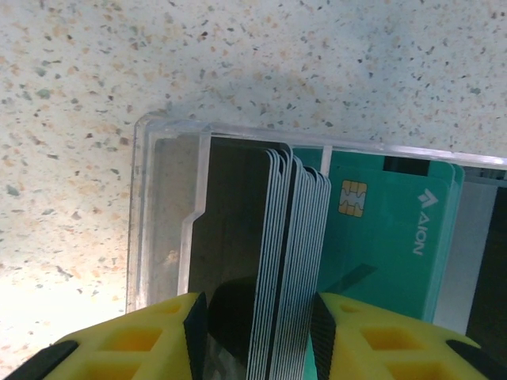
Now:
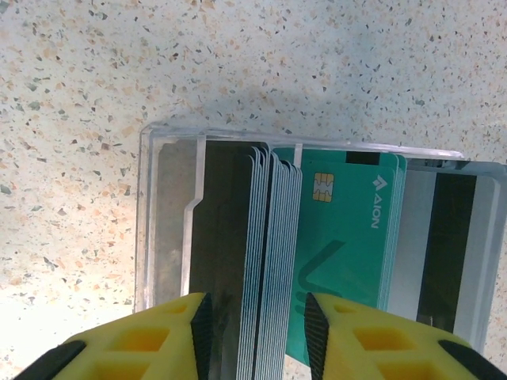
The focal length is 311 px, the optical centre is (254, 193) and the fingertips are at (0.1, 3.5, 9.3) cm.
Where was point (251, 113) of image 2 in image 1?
[288, 103]
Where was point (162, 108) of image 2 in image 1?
[188, 96]
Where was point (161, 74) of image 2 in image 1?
[187, 57]
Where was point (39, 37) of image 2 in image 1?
[47, 12]
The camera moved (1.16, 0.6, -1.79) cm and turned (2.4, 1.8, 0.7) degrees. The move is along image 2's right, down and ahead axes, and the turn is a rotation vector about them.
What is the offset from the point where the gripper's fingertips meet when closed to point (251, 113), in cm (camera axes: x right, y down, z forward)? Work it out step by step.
In image 1: (288, 103)
Lens distortion: small
Corrected for the turn = (288, 103) rotated by (-2.4, -1.8, -0.7) degrees = (277, 117)
Parallax in x = 277 − 251 = 26 px
Pixels from centre = 277 − 254 = 23 px
Depth = (focal length × move right − pixels from centre × move ahead) / parallax = (311 × 1.16 − 23 × (-1.79)) / 26 = (360.76 − (-41.17)) / 26 = 401.93 / 26 = 15.5 cm
Right of the camera = (x − centre x) × depth / focal length = (251 − 254) × 15.5 / 311 = -0.1 cm
Down from the camera = (y − centre y) × depth / focal length = (113 − 193) × 15.5 / 311 = -4.0 cm
Offset = (right, down, depth) − fingertips = (-0.1, -4.0, 15.5) − (0.1, 3.5, 9.3) = (-0.2, -7.5, 6.2) cm
Would closing now pinch that exact spot? no
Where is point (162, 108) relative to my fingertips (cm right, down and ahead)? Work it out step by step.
In image 1: (188, 96)
Lens distortion: small, but there's too little parallax to triangulate reliably
Depth by eye ≈ 13.8 cm
Right of the camera = (x − centre x) × depth / focal length = (162 − 254) × 13.8 / 311 = -4.1 cm
Down from the camera = (y − centre y) × depth / focal length = (108 − 193) × 13.8 / 311 = -3.8 cm
Offset = (right, down, depth) − fingertips = (-4.1, -3.8, 13.8) − (0.1, 3.5, 9.3) = (-4.2, -7.3, 4.5) cm
Would closing now pinch that exact spot? no
